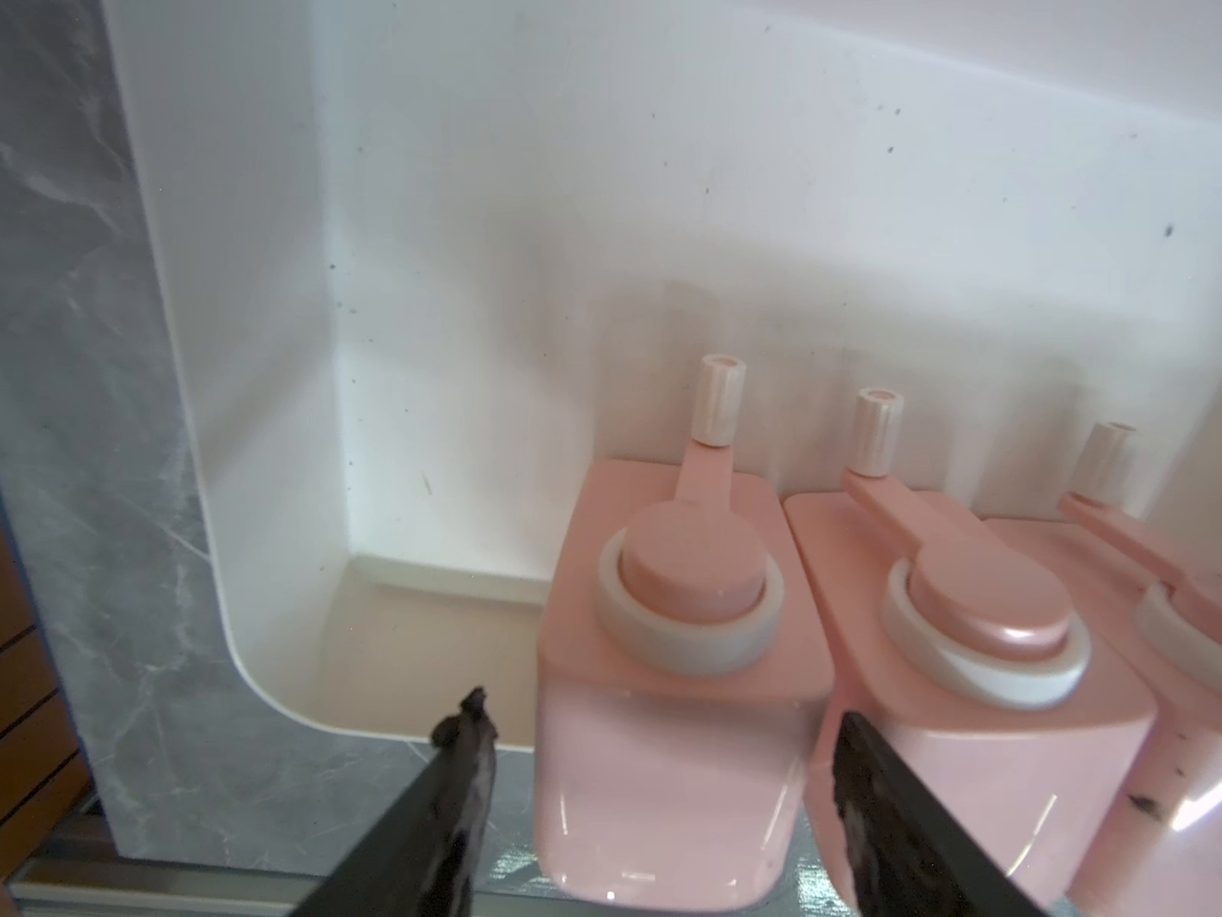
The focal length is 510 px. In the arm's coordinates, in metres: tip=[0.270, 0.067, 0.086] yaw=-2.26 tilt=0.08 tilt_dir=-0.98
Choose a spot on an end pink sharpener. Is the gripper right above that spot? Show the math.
End pink sharpener: pixel (682, 644)
Where the gripper would land: (670, 741)
Offset right in the image ≈ 0.002 m
Offset up in the image ≈ 0.023 m
Image right, in the arm's axes = (cos(yaw), sin(yaw)) = (cos(-2.26), sin(-2.26)) = (-0.636, -0.772)
Image up, in the arm's axes = (-sin(yaw), cos(yaw)) = (0.772, -0.636)
Move = offset right × image right + offset up × image up = 0.002 × (-0.636, -0.772) + 0.023 × (0.772, -0.636) = (0.016, -0.016) m
Target = tip + move = (0.270, 0.067) + (0.016, -0.016) = (0.286, 0.051) m
Distance to move = √(0.016² + (-0.016)²) = 0.023 m
Lined up (within 0.02 m)? 0.023 ≥ 0.02, so no
